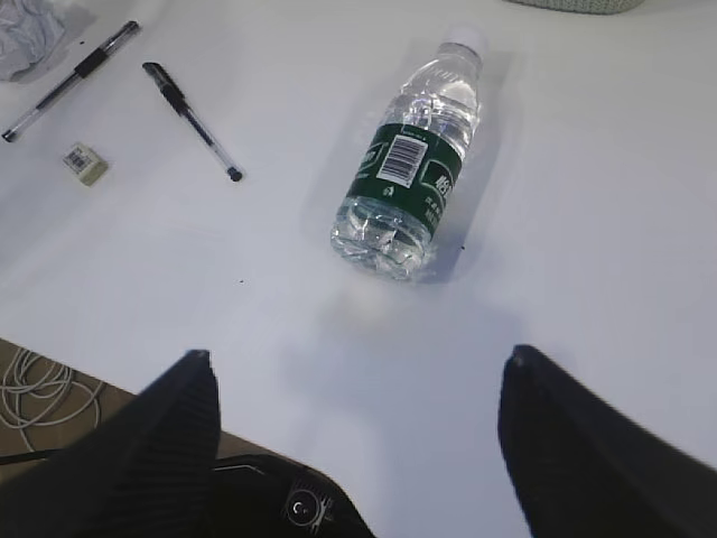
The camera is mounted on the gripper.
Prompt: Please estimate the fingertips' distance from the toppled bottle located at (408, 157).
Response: 22.2 cm.

